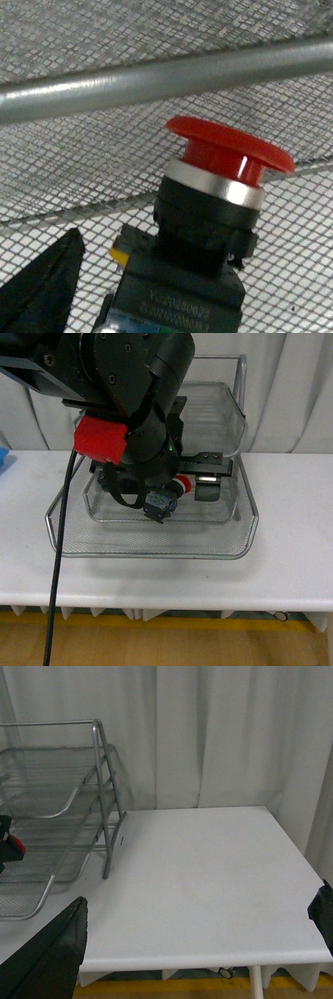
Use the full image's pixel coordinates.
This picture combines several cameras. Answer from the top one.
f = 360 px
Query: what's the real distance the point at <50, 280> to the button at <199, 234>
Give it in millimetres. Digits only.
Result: 36
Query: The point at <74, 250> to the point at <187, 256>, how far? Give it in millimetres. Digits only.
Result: 30
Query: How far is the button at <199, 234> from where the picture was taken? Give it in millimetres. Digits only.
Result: 91
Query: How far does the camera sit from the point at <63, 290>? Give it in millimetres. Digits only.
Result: 91
